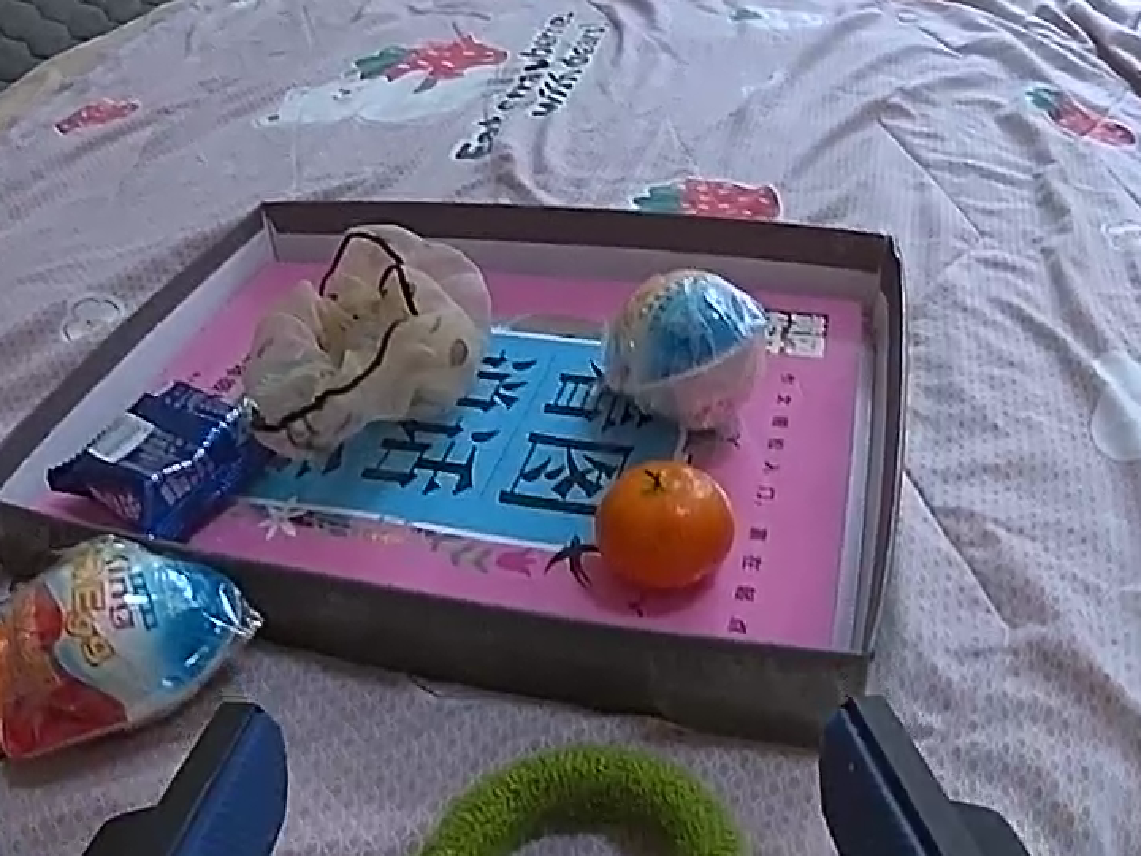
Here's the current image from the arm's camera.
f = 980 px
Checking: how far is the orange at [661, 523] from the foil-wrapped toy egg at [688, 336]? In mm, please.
64 millimetres.
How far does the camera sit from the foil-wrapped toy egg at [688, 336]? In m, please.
0.294 metres.
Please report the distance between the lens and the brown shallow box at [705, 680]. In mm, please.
236 millimetres.
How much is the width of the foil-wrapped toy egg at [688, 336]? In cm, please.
5.1 centimetres.
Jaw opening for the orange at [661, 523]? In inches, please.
1.5 inches.
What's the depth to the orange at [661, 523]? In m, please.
0.263 metres.
